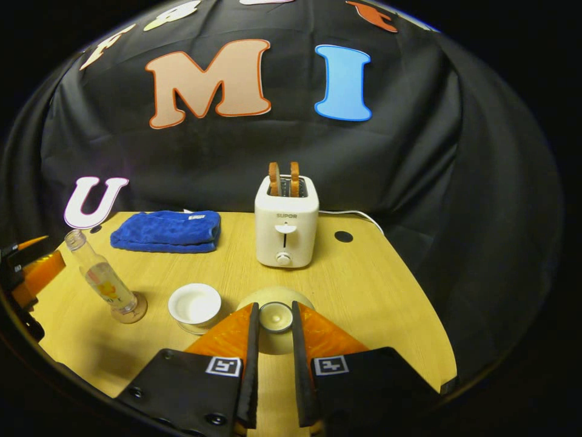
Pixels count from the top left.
the folded blue cloth at [167, 231] depth from viewpoint (cm): 46.0
the wooden table at [373, 291] observed depth (cm): 36.8
closest to lens, the white teacup at [195, 306] or the white toaster at [287, 227]: white teacup
shallower of the cream lid at [276, 307] and point [314, 270]: cream lid at [276, 307]
